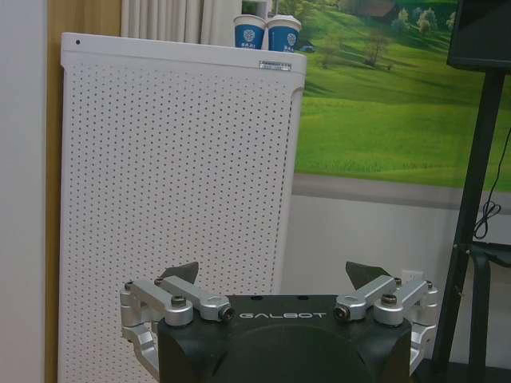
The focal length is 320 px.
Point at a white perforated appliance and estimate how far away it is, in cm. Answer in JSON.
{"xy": [180, 132], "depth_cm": 71.3}
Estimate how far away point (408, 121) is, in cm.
115.6
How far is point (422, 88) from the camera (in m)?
1.139
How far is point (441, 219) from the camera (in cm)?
120.0
